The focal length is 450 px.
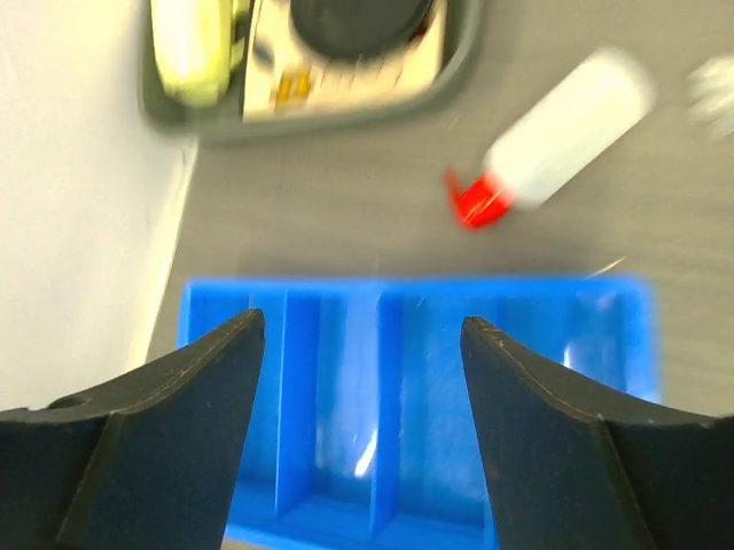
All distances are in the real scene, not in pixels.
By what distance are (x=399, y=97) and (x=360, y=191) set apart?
0.325 ft

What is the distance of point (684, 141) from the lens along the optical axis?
32.5cm

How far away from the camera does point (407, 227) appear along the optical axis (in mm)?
399

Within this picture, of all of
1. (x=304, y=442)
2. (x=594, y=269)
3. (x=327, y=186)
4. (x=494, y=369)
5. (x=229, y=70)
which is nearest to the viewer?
(x=494, y=369)

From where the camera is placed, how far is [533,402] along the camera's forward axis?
0.087 metres

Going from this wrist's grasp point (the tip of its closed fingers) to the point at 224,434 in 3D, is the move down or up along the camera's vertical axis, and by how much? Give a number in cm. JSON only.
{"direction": "down", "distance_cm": 2.2}

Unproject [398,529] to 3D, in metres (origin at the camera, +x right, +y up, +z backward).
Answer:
(0.023, -0.196, -0.341)

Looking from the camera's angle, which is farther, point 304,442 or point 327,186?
point 327,186

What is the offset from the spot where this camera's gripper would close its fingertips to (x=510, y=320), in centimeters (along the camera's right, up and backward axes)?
(11.5, -1.8, -20.6)

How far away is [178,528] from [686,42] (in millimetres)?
429

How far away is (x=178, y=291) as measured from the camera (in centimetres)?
49.1

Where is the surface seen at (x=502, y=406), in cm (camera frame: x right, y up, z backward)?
(3.2, -3.1, -10.6)

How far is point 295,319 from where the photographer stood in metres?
0.377

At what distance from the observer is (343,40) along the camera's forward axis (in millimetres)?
415

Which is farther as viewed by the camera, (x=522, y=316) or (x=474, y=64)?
(x=474, y=64)

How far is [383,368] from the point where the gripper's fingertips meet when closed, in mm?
209

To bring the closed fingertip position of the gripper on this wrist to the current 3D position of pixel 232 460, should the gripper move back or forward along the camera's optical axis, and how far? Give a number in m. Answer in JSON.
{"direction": "back", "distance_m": 0.030}

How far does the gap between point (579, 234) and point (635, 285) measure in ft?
0.327

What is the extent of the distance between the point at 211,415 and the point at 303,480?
315 mm

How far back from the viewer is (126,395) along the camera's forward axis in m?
0.079

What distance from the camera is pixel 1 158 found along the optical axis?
0.393m

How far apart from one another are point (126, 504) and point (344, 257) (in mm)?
355

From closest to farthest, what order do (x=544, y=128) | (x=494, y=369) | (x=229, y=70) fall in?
1. (x=494, y=369)
2. (x=544, y=128)
3. (x=229, y=70)

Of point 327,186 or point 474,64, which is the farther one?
point 327,186

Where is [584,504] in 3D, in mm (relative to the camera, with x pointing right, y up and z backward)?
(33, -35, -68)

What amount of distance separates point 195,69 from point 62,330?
12.23 inches

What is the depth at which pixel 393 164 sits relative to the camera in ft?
1.347
